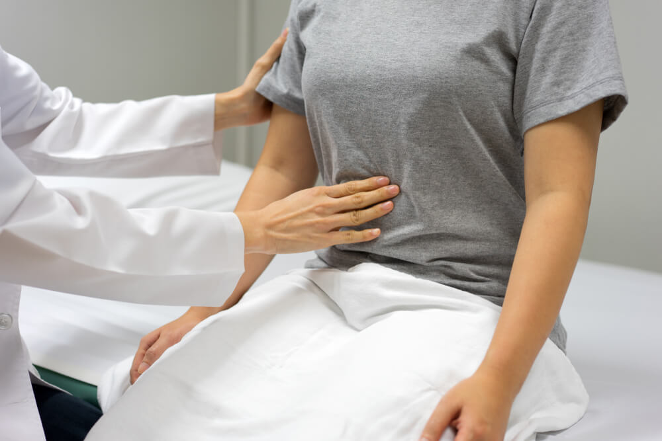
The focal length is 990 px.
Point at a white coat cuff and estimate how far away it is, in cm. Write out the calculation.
Position in the image: (230, 254)
Endpoints: (224, 302), (232, 213)
Span in pixels = √((232 - 224)² + (302 - 213)²) = 89 px
True span ≈ 12.0 cm
Depth = focal length · true span / span in pixels = 990 · 12.0 / 89 = 133.5 cm
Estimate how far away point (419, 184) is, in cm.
133.4
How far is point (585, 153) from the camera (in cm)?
125.0
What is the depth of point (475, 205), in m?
1.33
